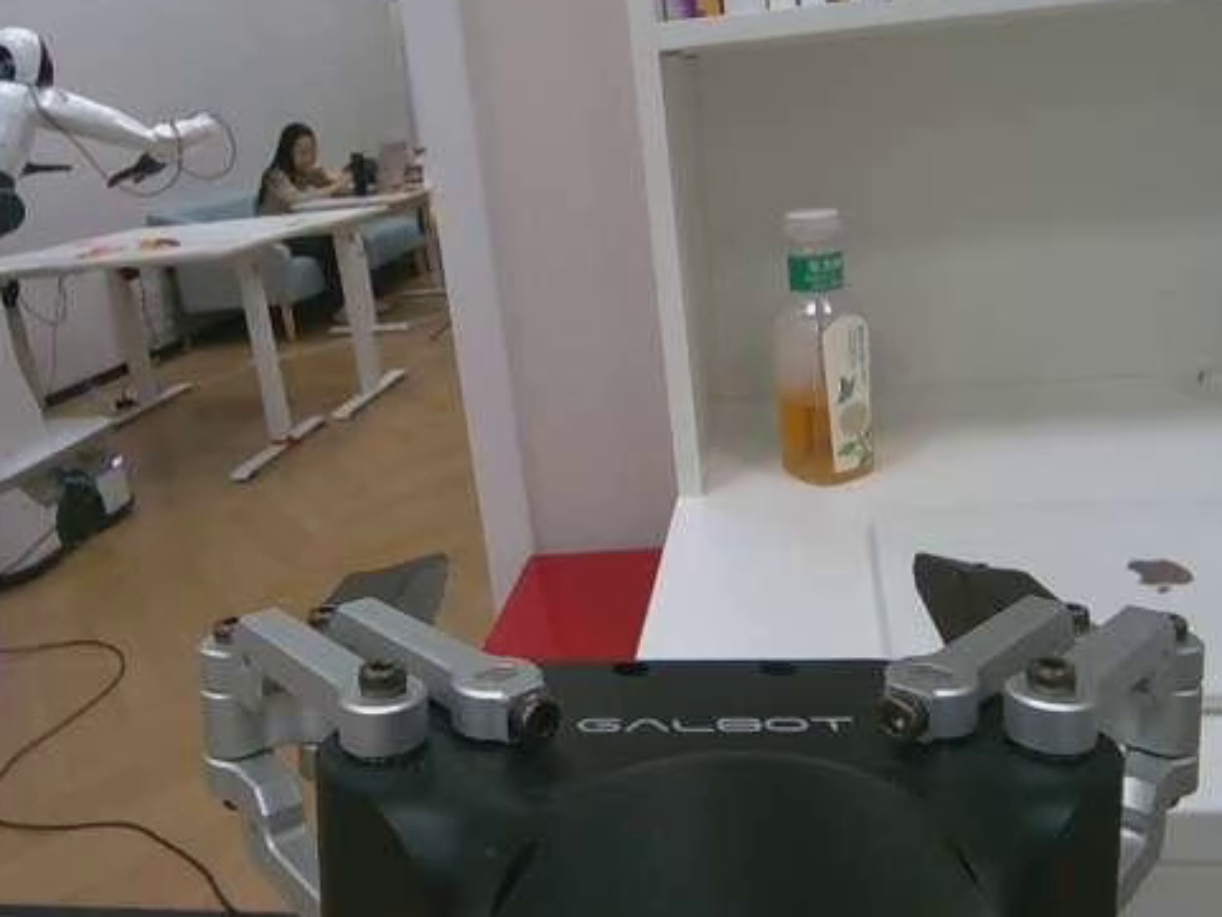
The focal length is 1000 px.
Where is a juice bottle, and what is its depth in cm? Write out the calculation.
Position in the image: (821, 341)
Edge pixels: (813, 209), (828, 483)
Size in the image = √((828 - 813)² + (483 - 209)²) = 274 px
True size ≈ 20.3 cm
Depth = focal length × true size / size in the image = 1000 × 20.3 / 274 = 74.1 cm
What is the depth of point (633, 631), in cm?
87.7
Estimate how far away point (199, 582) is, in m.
2.480
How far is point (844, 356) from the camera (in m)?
0.727
